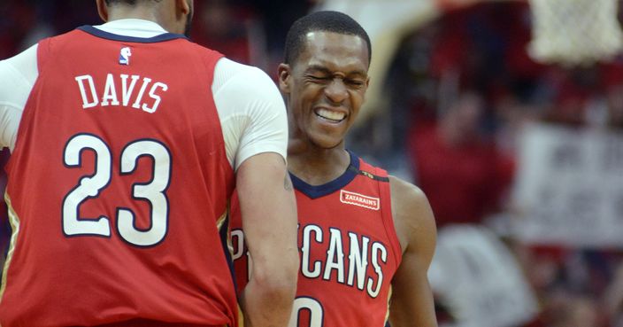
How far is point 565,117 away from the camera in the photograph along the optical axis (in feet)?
65.1

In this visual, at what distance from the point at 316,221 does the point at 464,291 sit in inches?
444

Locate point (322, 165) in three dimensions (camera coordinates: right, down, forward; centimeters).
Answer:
(4, 1, 802)

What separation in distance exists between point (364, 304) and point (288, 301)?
1360 millimetres

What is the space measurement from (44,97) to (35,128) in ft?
0.31

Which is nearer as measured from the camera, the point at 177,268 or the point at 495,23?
the point at 177,268

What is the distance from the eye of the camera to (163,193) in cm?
614

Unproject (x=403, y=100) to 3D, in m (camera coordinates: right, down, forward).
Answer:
(0.77, -0.52, 19.23)

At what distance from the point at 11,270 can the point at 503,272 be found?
13.3m

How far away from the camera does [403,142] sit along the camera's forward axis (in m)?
18.6

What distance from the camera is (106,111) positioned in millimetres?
6234

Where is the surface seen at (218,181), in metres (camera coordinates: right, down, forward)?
(-0.26, 0.05, 6.37)

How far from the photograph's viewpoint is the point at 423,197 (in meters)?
8.20

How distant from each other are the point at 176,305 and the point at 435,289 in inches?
500

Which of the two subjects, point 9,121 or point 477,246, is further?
point 477,246

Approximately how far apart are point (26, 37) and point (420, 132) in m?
3.37

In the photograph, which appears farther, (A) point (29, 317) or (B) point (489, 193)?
(B) point (489, 193)

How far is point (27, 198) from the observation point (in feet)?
20.3

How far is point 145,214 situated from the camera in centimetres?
611

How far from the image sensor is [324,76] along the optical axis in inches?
304

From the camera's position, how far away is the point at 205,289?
616 centimetres
